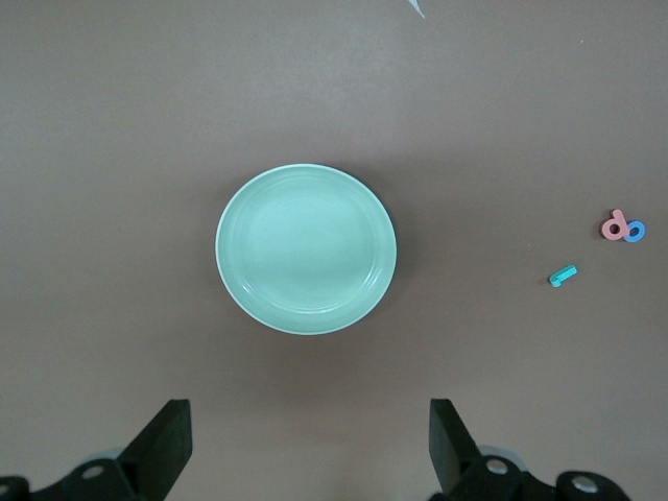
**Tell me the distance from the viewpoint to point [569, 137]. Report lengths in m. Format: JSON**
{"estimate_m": 0.428}

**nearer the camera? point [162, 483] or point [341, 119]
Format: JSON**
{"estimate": "point [162, 483]"}

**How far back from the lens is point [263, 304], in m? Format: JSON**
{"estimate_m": 0.473}

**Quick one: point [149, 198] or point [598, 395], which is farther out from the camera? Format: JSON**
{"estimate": "point [598, 395]"}

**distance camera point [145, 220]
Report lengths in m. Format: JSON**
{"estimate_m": 0.457}

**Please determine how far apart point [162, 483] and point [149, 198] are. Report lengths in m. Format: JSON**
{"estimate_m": 0.383}

